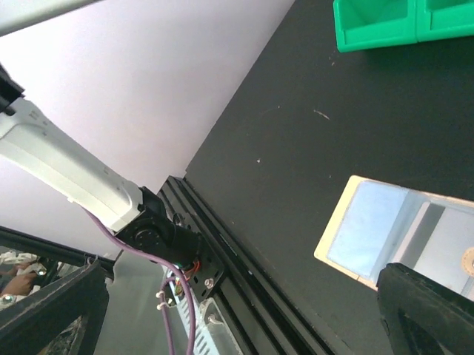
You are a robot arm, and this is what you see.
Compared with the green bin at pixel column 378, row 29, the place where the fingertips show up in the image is lower.
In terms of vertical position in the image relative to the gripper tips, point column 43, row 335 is further down.
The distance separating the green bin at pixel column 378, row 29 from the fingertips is 39.3 cm.
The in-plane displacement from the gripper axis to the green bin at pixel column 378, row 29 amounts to 17.4 cm right and 8.2 cm up.
